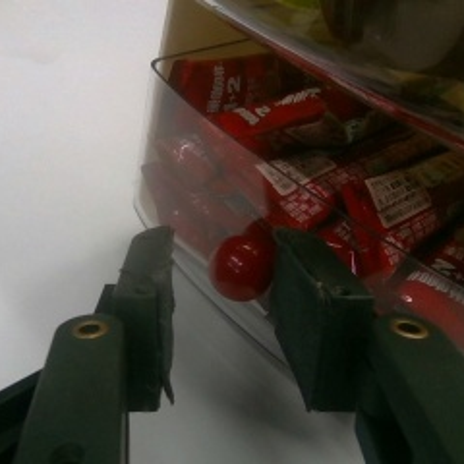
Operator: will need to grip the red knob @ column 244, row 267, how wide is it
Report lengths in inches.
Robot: approximately 0.5 inches
